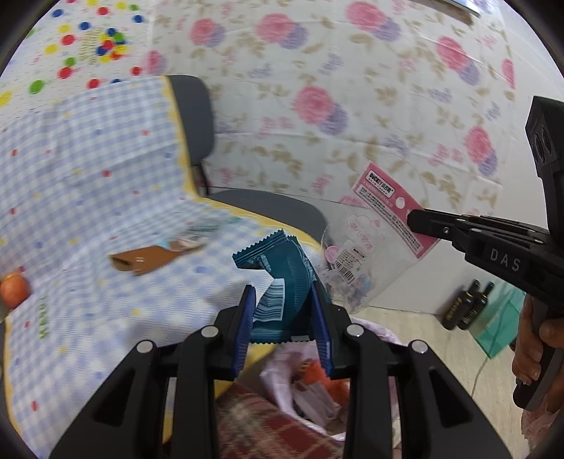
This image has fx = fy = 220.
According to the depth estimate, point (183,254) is 308 millimeters from the camera.
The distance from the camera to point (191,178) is 520 millimeters.
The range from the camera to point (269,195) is 485 millimeters.
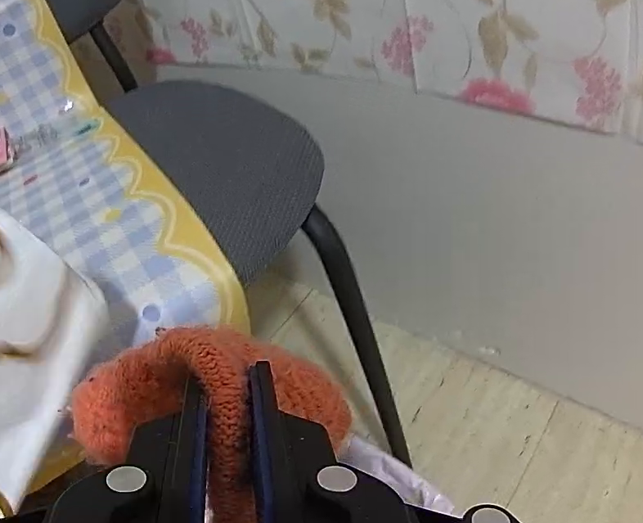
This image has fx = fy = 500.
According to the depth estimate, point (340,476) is 80 millimeters from the camera.
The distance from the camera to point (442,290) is 678 millimeters.
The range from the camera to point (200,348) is 118 millimeters.
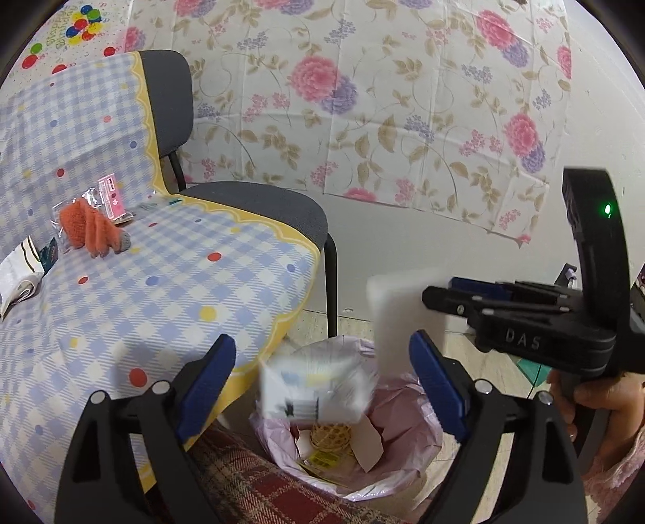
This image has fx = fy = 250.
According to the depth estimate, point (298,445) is 421 millimeters from the camera.
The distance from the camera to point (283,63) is 396 millimeters.
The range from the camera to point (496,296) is 167 millimeters.
